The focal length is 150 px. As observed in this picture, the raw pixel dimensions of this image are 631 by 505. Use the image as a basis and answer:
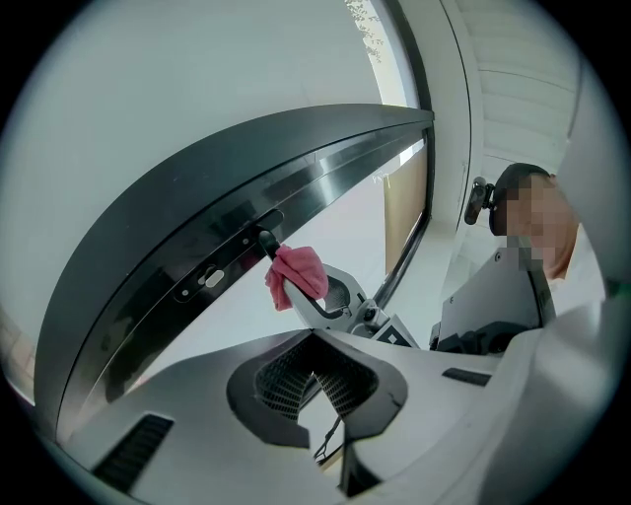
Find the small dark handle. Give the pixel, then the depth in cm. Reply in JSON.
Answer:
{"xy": [263, 239], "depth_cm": 19.6}

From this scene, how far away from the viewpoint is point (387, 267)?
0.78m

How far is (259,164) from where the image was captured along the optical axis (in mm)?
160

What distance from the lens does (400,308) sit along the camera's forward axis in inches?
30.52

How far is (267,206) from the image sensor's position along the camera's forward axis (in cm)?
19.7

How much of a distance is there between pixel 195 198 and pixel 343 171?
0.26m

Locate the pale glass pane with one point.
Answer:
[177,108]

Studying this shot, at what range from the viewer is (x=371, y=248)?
0.57 m

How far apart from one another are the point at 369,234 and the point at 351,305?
387 millimetres

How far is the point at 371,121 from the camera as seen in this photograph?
0.900ft

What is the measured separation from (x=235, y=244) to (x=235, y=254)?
0.058 ft

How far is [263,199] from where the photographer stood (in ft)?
0.61

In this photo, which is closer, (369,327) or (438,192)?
(369,327)

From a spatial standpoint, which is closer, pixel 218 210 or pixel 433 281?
pixel 218 210

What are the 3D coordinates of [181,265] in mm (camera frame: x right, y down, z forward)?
(-157, 19, 142)

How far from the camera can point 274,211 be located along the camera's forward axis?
0.21 m

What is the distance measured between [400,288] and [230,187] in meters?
0.99

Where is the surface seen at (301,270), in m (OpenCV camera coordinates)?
(-0.017, 0.026, 0.182)

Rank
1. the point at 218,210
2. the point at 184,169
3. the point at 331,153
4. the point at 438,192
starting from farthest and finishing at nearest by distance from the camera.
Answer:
the point at 438,192 → the point at 331,153 → the point at 218,210 → the point at 184,169
